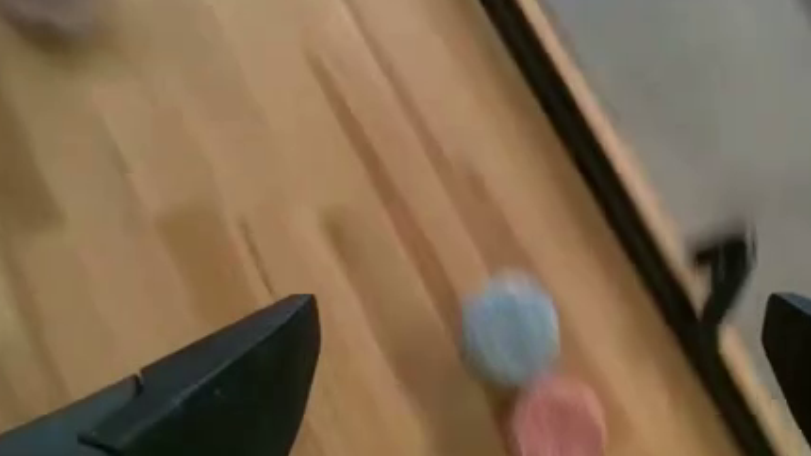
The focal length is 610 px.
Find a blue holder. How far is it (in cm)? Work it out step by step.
Position in the image: (508, 330)
Edge pixels: (463, 328), (559, 328)
Apparent size = 559 - 463 = 96 px
Physical size: about 6.1 cm
Distance = focal length * physical size / apparent size = 610 * 6.1 / 96 = 38.8 cm
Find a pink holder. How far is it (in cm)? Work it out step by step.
Position in the image: (557, 434)
Edge pixels: (511, 415), (604, 446)
Apparent size = sqrt((604 - 511)^2 + (446 - 415)^2) = 98 px
Physical size: about 6.0 cm
Distance = focal length * physical size / apparent size = 610 * 6.0 / 98 = 37.3 cm
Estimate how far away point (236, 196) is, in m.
0.401
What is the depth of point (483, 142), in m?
0.451
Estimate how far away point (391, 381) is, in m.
0.395
